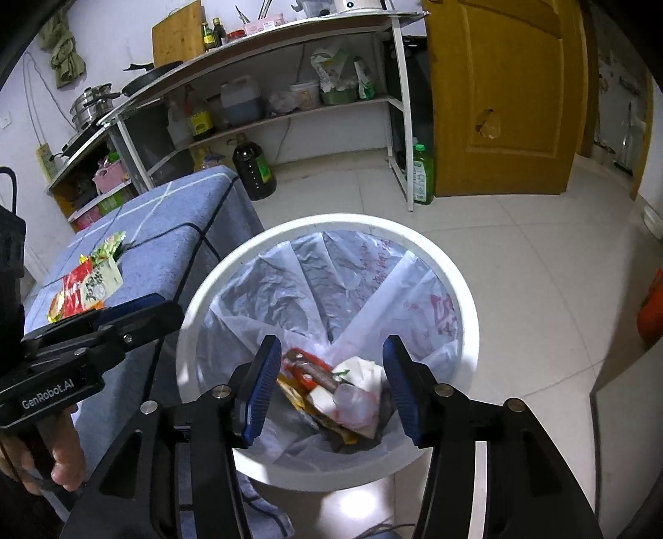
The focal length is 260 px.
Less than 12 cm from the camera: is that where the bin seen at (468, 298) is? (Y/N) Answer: N
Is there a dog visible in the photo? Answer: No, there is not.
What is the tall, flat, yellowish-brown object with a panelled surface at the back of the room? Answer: A wooden door
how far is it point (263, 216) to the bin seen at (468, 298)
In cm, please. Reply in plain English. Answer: Point (263, 216) and the bin seen at (468, 298) sit about 102.7 cm from each other.
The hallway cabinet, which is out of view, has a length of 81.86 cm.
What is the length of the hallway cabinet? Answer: The hallway cabinet has a length of 81.86 cm.
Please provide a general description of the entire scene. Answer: The photo shows a room with a pale tiled floor, where black gripper jaws are positioned in front of a round white container lined with a plastic bag and holding some discarded wrappers. To the left is a surface covered with a blue cloth, with colourful packets on top. Behind it are shelves holding cookware, bottles and containers, beside a wooden door.
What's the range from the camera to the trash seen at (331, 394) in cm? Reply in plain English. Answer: The distance between the lens and the trash seen at (331, 394) is 26.3 cm.
